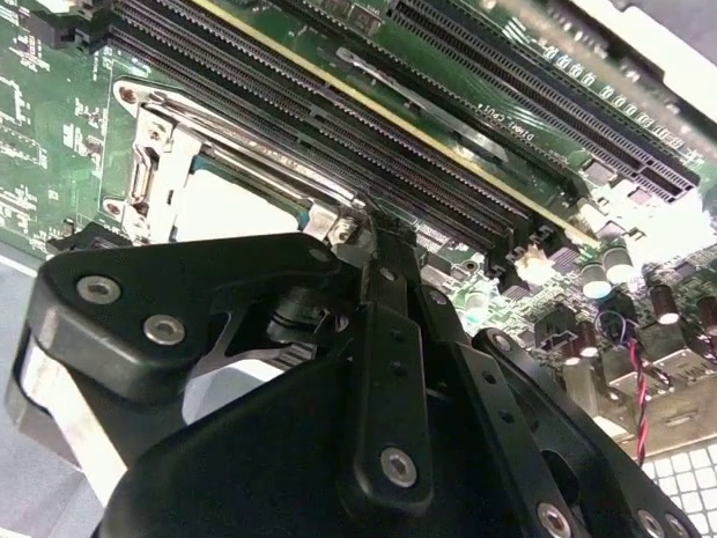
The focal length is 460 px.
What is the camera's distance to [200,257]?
8.9 cm

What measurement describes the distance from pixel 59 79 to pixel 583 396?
0.700 feet

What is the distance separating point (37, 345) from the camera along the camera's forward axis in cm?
6.9

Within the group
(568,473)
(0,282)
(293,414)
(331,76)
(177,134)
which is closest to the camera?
(293,414)

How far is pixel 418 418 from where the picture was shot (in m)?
0.073

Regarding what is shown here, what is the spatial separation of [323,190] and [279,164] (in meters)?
0.016

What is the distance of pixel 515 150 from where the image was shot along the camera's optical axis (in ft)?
0.424

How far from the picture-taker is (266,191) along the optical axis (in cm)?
15.2

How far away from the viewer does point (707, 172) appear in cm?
12.3

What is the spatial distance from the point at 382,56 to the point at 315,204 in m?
0.052

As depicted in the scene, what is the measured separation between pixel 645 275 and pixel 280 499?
14.3 cm

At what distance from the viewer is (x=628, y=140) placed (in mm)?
111

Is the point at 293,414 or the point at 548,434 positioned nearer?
the point at 293,414

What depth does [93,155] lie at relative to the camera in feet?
0.535

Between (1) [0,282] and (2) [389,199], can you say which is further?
(1) [0,282]

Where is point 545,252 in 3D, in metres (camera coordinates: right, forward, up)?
(0.054, 0.133, 0.005)

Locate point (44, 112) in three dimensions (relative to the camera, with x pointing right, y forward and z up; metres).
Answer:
(-0.108, 0.154, 0.054)

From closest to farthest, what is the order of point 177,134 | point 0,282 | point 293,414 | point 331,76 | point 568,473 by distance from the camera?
point 293,414 → point 568,473 → point 331,76 → point 177,134 → point 0,282

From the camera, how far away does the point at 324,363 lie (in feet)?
0.276

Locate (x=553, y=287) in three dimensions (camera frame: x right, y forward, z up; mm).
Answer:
(69, 163, -7)

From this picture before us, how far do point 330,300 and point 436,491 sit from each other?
0.053 metres

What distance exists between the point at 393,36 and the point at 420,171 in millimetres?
39

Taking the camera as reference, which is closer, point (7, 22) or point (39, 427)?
point (39, 427)
